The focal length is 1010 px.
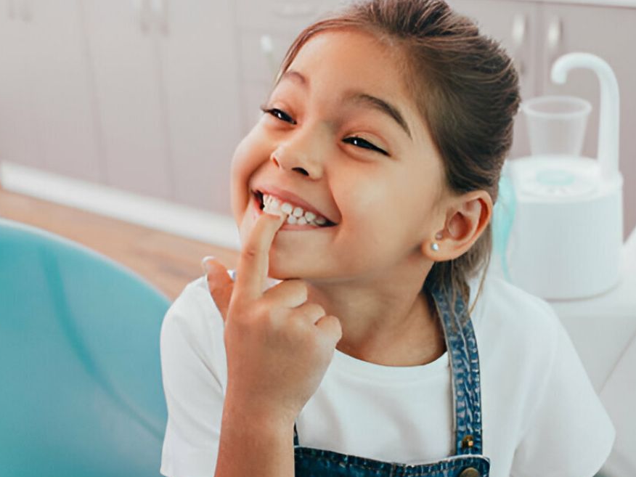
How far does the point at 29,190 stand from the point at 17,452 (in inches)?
120

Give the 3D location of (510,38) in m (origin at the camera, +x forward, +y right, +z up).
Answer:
(2.41, 0.45, 0.47)

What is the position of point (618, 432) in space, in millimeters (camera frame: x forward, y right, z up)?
(1147, 336, -217)

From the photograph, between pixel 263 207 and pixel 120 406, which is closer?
pixel 263 207

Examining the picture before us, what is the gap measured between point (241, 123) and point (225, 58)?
199 mm

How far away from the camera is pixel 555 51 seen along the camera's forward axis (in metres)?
2.36

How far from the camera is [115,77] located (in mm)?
3315

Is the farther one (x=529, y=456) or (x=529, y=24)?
(x=529, y=24)

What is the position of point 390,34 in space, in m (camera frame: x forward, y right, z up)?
(0.88, 0.06, 0.18)

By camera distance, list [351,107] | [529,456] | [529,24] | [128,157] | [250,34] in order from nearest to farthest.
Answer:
[351,107], [529,456], [529,24], [250,34], [128,157]

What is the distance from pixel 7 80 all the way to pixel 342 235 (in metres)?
3.14

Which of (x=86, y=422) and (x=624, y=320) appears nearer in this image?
(x=86, y=422)

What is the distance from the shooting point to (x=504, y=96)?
93 centimetres

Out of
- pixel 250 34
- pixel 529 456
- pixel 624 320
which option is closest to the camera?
pixel 529 456

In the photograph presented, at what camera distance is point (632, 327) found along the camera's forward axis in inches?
52.4

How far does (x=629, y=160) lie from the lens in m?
2.39

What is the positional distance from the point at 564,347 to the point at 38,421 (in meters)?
0.53

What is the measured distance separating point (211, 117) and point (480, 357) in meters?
2.20

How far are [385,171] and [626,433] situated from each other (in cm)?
49

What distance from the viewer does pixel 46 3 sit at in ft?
11.2

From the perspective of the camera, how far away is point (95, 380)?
105cm

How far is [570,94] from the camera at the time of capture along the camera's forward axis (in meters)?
2.41

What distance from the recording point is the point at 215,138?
3.12 meters
